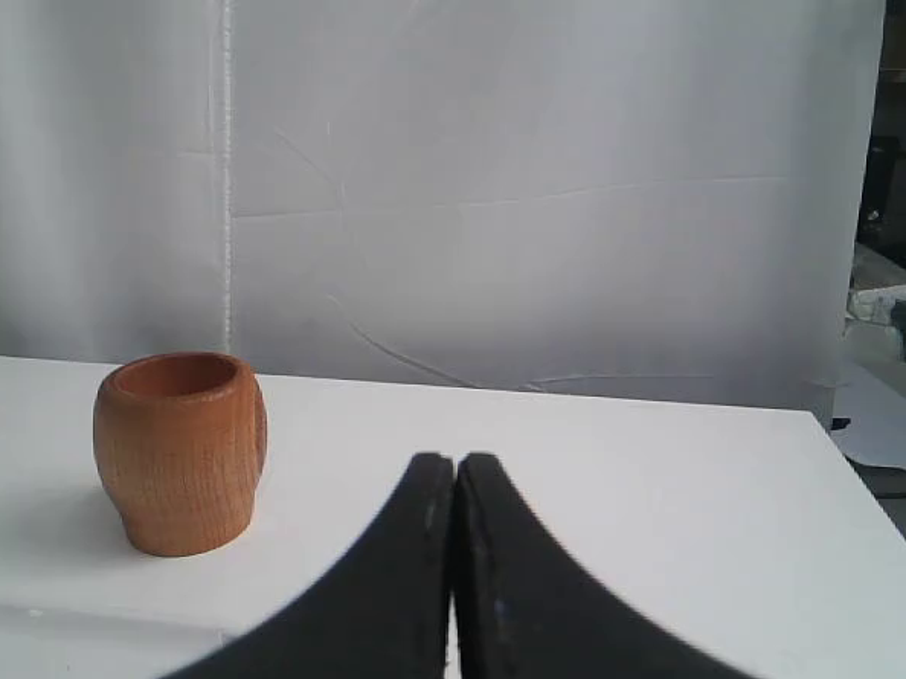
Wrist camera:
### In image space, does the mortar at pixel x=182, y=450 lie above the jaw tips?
Yes.

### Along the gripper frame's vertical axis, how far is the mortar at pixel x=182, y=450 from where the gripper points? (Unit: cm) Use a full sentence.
The up/down move of the end effector in its own frame that lines it up with the mortar at pixel x=182, y=450 is 14.7 centimetres down.

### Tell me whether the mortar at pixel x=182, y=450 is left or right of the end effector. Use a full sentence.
Relative to the gripper, the mortar at pixel x=182, y=450 is on the left.

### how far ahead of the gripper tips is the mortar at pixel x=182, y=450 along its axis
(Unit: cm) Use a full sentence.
The forward distance from the fingertips along the tool axis to the mortar at pixel x=182, y=450 is 29.8 centimetres.

